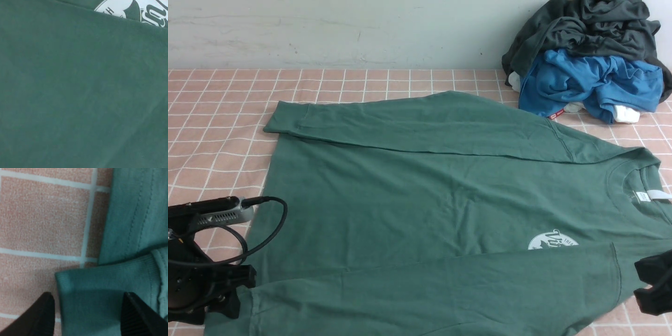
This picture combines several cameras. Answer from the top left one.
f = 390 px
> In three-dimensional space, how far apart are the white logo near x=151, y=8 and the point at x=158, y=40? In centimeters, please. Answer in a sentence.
A string stretched from the white logo near x=151, y=8 to the point at x=158, y=40 would measure 2.5 centimeters.
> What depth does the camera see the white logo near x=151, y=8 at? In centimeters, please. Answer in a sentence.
From where the picture was taken, the white logo near x=151, y=8 is about 27.4 centimeters away.
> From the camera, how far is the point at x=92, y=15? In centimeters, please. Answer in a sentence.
The range from the camera to the point at x=92, y=15 is 28.0 centimeters.
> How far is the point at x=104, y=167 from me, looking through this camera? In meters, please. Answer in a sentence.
The point at x=104, y=167 lies at roughly 0.246 meters from the camera.
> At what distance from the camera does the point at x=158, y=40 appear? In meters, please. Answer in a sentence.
The estimated depth of the point at x=158, y=40 from the camera is 0.266 meters.
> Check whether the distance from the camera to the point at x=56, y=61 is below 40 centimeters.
Yes.
